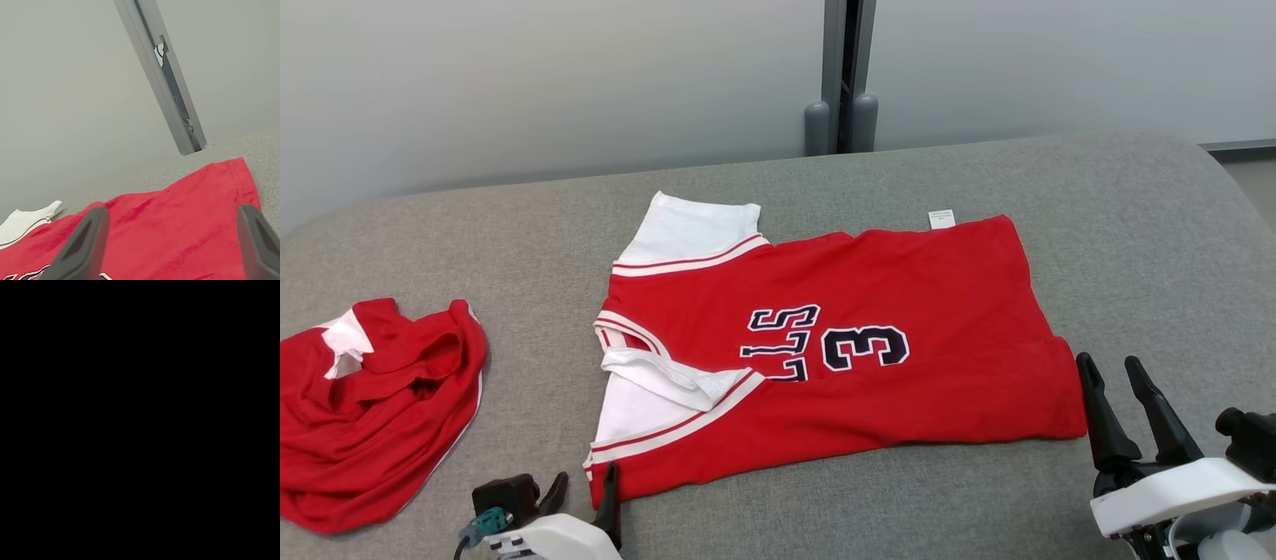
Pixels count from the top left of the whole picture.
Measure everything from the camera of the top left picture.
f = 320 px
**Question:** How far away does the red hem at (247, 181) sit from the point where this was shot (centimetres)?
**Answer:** Around 27.8 cm

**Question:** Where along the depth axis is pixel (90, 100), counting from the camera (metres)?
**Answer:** Around 0.713 m

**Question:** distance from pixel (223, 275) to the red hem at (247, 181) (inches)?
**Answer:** Around 4.3 in

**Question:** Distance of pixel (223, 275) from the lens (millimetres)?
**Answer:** Around 191 mm

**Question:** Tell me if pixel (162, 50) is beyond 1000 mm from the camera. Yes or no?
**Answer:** No

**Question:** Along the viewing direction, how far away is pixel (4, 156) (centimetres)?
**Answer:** Around 77.5 cm

